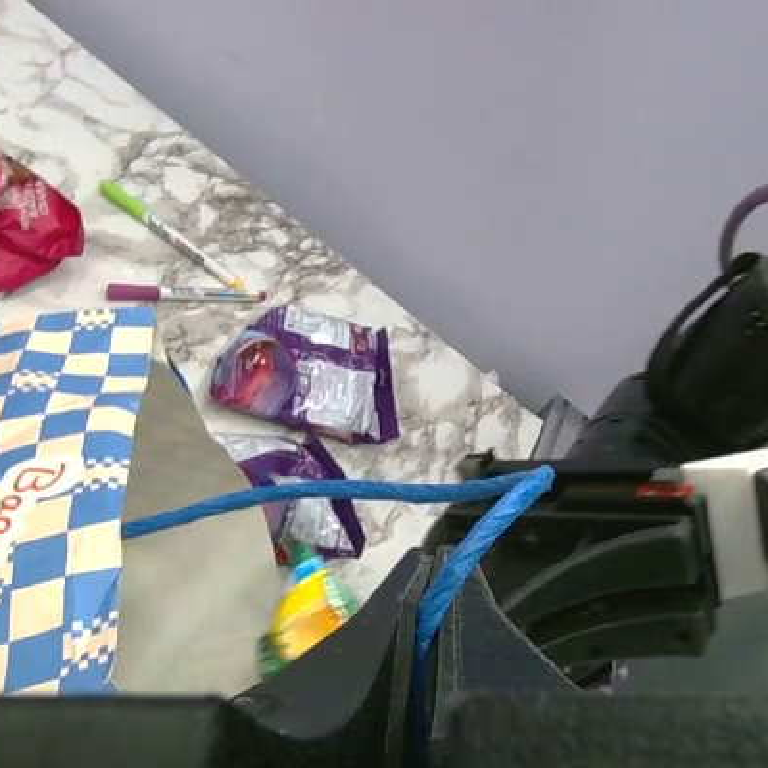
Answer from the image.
The green pen — depth?

0.639 m

The purple packet seen at [304, 369] — depth?

0.622 m

Would you say the purple packet seen at [304, 369] is wider than 0.06 m?

yes

